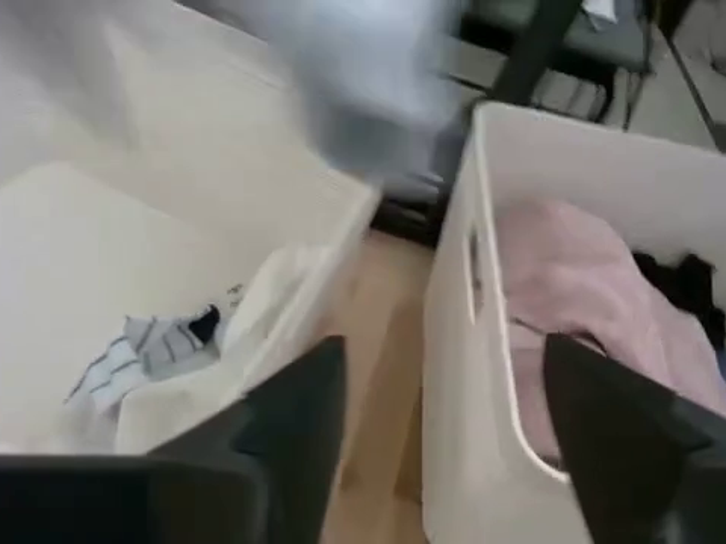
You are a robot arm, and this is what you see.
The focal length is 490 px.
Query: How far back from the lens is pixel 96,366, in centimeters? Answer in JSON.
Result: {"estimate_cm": 34.7}
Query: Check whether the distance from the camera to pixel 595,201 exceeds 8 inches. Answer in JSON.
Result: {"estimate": true}
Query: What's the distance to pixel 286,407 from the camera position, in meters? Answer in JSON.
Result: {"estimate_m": 0.071}
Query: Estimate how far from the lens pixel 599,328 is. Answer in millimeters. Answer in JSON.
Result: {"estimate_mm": 295}
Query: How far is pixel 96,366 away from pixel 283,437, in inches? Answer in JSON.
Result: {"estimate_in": 13.1}
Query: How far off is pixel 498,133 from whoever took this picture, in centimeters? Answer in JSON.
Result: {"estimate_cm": 40.0}
